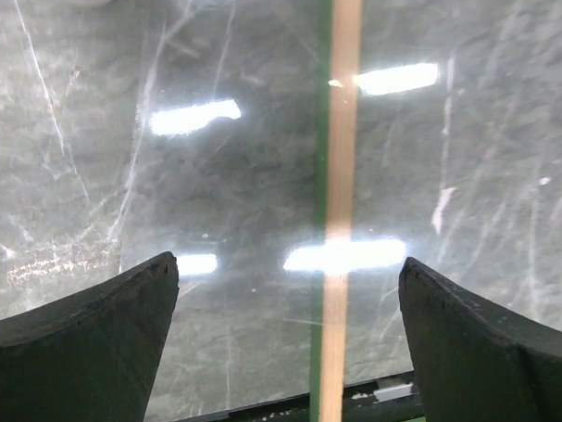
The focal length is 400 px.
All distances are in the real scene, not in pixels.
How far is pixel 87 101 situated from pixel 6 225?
7.2 cm

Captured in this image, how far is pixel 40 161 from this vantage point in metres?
0.196

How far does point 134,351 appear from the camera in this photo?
0.113 meters

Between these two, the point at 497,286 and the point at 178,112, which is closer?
the point at 178,112

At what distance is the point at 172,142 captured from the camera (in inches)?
8.17

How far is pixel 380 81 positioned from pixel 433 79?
0.114ft

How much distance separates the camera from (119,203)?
209mm

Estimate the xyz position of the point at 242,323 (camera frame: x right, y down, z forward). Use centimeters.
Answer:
(-2.3, 6.8, 24.2)

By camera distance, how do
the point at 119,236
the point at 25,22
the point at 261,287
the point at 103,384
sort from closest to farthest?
1. the point at 103,384
2. the point at 25,22
3. the point at 119,236
4. the point at 261,287

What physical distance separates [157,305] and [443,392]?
88mm

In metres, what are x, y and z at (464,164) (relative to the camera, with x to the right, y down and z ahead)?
(0.118, -0.030, 0.251)

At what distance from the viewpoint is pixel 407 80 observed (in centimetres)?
22.8

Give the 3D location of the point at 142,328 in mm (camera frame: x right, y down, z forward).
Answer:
(-40, 34, 118)

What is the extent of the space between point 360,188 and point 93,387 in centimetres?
18.0

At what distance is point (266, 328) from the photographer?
9.72 inches

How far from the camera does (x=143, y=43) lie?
0.635 feet

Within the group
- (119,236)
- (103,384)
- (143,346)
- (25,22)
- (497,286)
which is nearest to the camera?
(103,384)

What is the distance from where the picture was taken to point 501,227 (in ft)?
0.887

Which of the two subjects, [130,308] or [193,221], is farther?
[193,221]

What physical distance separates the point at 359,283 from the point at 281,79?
133 mm

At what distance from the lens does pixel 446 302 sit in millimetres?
97

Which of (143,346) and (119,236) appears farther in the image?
(119,236)

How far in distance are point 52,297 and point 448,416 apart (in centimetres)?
19.9
